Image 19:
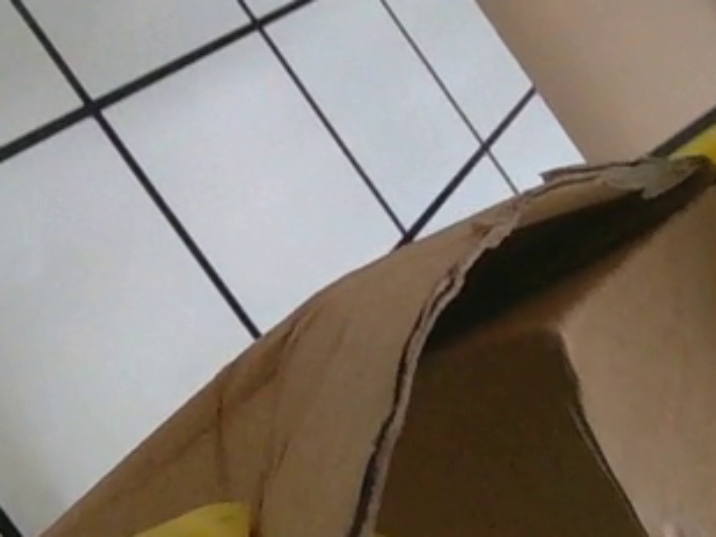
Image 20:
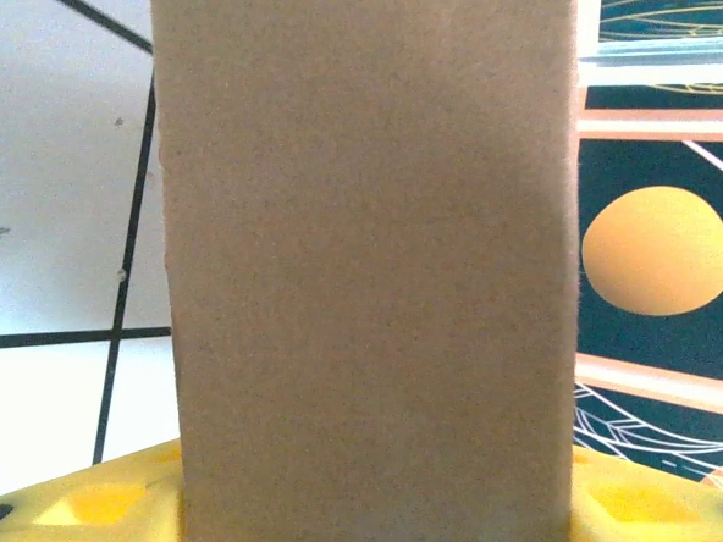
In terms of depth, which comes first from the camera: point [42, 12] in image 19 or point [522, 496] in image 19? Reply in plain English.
Point [522, 496] in image 19, I think.
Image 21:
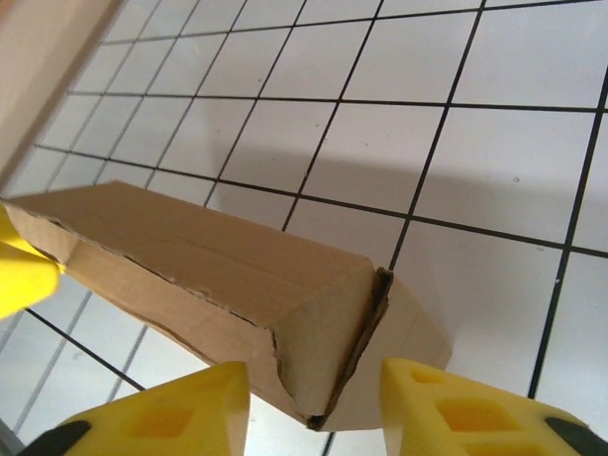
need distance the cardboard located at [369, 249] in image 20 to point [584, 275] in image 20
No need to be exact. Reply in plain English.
Roughly 706 millimeters in a straight line.
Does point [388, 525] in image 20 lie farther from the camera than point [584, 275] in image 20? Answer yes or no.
no
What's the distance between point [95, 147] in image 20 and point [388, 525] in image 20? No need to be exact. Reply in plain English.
Roughly 144 millimeters in a straight line.
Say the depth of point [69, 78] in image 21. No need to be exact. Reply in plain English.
Approximately 662 millimeters.
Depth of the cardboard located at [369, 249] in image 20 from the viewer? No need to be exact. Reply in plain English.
63 millimeters or so.
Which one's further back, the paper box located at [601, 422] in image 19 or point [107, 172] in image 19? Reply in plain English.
Farther: point [107, 172] in image 19
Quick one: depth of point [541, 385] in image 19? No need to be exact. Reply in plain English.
About 87 millimeters.
